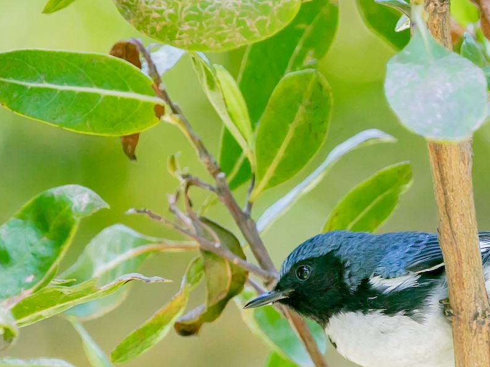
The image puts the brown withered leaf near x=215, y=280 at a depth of 13.2 inches.
